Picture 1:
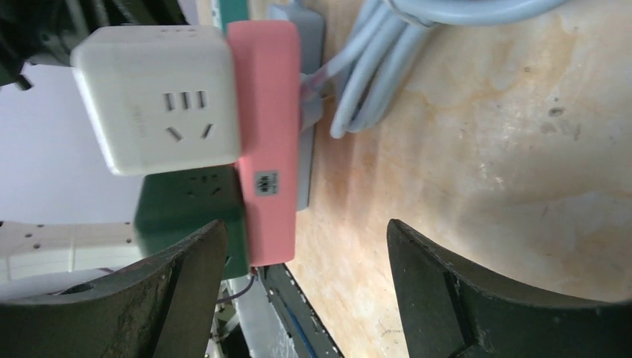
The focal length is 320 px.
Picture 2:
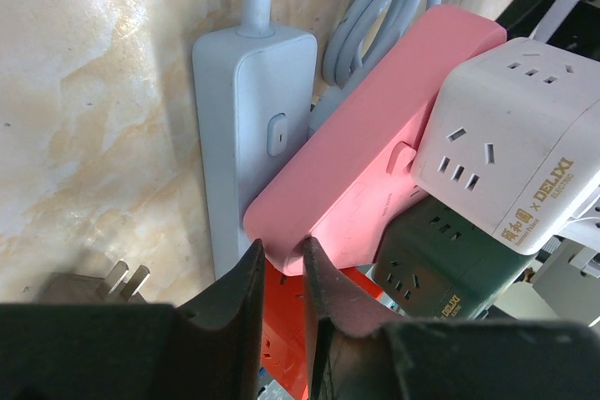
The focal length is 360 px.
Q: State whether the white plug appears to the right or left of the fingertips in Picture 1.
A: left
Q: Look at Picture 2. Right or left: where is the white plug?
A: right
